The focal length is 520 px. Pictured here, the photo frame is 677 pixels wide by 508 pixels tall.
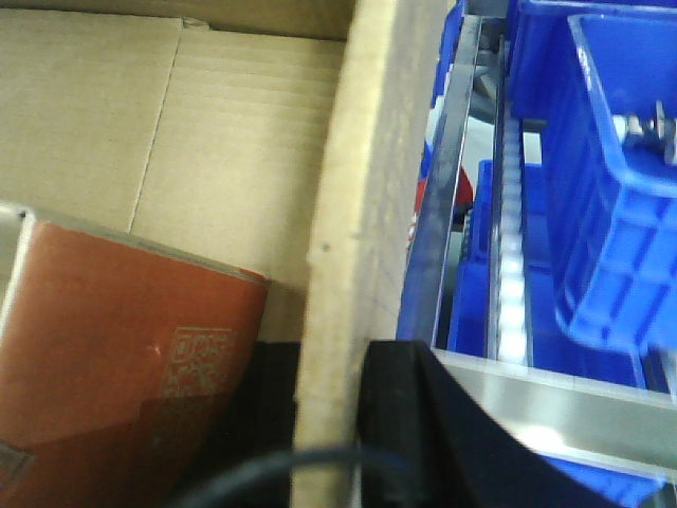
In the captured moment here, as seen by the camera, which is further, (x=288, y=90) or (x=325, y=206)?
(x=288, y=90)

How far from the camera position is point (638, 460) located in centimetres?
46.0

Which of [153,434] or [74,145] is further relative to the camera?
[74,145]

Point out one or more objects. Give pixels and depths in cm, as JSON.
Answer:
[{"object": "cardboard wall", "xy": [349, 212], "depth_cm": 7.7}]

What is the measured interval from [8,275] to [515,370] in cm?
42.5

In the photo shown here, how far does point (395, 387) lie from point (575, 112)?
563 mm

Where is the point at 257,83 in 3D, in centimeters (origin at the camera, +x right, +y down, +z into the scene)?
(-4.6, -8.7, 29.6)

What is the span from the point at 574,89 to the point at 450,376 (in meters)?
0.581

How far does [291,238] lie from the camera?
26.9 cm

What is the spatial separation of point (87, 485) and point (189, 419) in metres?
0.037

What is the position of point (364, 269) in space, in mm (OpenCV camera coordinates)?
(4, 5, 83)

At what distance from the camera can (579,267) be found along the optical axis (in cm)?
48.2

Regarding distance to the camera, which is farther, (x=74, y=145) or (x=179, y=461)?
(x=74, y=145)

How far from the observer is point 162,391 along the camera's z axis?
13.3 centimetres

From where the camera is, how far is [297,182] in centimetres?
27.8

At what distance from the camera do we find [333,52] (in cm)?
29.5

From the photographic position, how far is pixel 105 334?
0.110 m

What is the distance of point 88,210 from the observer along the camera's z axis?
0.290m
